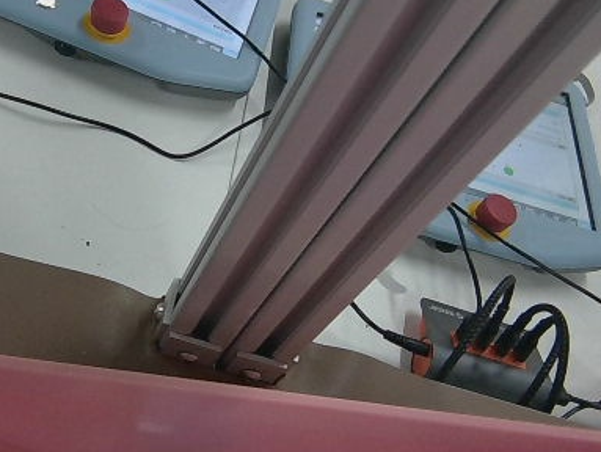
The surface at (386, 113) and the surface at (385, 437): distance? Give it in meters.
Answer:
0.14m.
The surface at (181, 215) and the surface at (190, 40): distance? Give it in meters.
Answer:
0.15m.
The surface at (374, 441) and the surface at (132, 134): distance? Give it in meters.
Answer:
0.35m.
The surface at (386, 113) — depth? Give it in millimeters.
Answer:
211mm.
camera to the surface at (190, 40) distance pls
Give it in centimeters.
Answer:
59cm.
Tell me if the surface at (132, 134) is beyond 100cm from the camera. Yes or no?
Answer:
No.
